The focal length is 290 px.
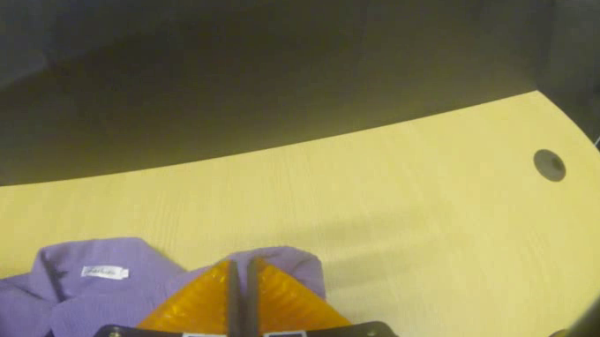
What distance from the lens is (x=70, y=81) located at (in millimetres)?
204

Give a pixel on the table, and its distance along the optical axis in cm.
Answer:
(425, 233), 23.7 cm

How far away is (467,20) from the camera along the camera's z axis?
9.63 inches

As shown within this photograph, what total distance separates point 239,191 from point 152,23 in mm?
207

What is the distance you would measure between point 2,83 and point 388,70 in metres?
0.45

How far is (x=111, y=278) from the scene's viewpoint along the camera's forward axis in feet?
0.66

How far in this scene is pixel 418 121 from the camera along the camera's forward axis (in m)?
0.35

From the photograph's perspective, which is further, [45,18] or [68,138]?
[68,138]

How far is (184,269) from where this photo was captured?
0.22 meters

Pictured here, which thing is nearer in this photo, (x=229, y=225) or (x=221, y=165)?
(x=229, y=225)

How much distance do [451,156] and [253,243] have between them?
9.45 inches

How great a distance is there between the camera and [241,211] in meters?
0.27

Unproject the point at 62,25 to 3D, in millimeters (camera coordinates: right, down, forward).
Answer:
(-211, -145, 155)

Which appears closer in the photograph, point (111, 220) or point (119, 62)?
point (119, 62)

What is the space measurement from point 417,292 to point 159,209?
0.883 feet

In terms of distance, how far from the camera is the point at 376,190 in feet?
0.92

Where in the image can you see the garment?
(46,312)

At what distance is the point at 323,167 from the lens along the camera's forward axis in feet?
1.01

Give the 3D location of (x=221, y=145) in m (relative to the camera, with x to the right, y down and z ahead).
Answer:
(-0.091, -0.030, 0.318)
